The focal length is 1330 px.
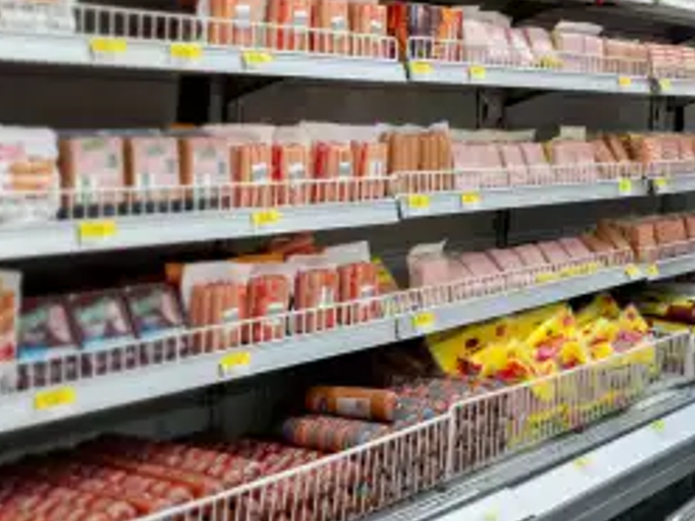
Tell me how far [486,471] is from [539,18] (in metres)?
2.05

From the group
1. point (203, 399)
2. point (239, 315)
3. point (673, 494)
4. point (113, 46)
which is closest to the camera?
point (113, 46)

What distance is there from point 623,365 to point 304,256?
1.19m

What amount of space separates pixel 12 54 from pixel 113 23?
26.4 inches

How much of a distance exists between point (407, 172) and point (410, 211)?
0.39 feet

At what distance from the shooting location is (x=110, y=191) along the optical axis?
2499mm

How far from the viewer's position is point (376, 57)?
312 centimetres

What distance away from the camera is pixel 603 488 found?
134 inches

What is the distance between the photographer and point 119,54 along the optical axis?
7.90 ft

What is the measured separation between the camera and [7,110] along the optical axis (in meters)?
2.94

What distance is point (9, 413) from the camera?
2.26m

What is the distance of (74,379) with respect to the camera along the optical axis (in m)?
2.50

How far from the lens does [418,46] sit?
3310 millimetres

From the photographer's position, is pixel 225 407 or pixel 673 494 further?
pixel 673 494

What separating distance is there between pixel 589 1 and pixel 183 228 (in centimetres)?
227

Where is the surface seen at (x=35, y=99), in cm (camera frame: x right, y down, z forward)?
(-69, -36, 300)

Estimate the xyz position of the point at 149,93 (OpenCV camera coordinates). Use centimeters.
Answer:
(-47, -41, 325)

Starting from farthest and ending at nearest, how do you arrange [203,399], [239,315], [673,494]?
[673,494] → [203,399] → [239,315]

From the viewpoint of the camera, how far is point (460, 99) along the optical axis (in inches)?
173

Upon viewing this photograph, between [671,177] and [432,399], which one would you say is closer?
[432,399]

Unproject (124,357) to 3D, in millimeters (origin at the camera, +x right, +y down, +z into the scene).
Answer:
(-421, 182, 2598)

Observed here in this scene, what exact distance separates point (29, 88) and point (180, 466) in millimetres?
909
